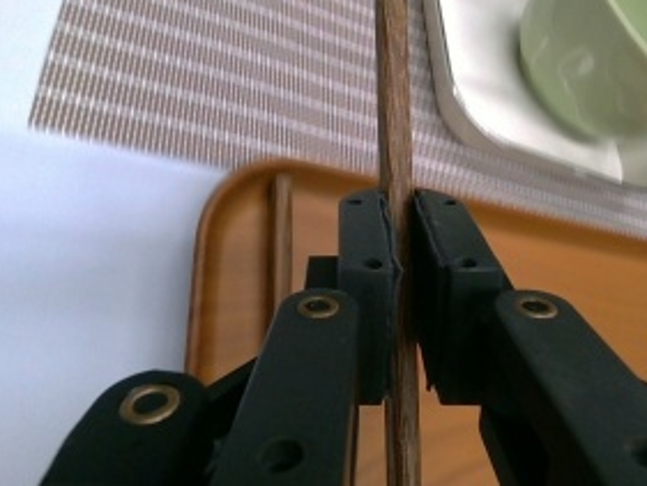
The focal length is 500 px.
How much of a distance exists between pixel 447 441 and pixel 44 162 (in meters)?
0.148

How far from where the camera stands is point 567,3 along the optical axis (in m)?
0.214

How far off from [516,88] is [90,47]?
0.664 feet

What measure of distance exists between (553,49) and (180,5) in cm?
16.9

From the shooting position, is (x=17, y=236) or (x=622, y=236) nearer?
(x=17, y=236)

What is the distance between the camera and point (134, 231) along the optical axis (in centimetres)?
14.8

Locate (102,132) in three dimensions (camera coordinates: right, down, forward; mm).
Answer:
(-66, -33, 154)

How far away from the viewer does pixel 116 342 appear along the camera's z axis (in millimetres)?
136

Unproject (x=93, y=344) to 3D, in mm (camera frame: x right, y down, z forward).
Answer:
(-59, 26, 134)

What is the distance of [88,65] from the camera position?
0.160 m

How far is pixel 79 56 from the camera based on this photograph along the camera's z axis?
0.523 feet

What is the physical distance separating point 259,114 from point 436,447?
0.129 metres

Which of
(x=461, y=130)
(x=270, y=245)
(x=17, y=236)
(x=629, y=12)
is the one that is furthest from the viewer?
(x=629, y=12)

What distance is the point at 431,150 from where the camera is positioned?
0.213 m

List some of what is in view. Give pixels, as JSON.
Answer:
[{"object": "wooden chopstick", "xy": [397, 130]}]

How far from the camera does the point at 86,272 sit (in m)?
0.139

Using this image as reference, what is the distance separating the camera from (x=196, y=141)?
0.167 m

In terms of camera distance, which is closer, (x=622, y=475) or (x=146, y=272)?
(x=622, y=475)
